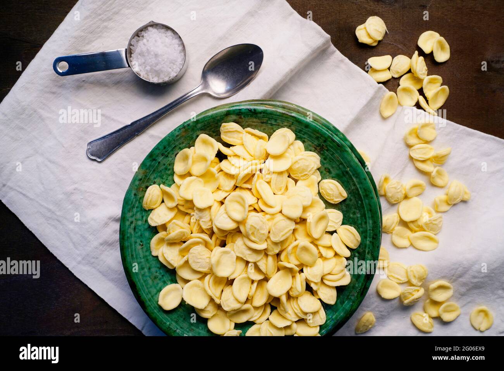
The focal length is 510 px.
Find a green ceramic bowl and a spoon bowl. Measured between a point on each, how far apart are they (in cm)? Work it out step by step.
Green ceramic bowl: at (264, 122), depth: about 40.4 cm
Spoon bowl: at (231, 69), depth: about 44.9 cm
Gap in the image plane: about 5.8 cm
Depth gap = 44.9 - 40.4 = 4.5 cm
Straight-line distance = sqrt(gap in the image plane^2 + depth gap^2) = sqrt(5.8^2 + 4.5^2) = 7.3 cm
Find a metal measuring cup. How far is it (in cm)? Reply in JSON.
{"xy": [110, 60], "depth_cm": 44.3}
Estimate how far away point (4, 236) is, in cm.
47.2
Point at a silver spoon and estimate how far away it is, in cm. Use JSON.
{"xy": [213, 83], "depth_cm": 45.0}
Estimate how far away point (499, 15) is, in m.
0.475
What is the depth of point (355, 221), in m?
0.405
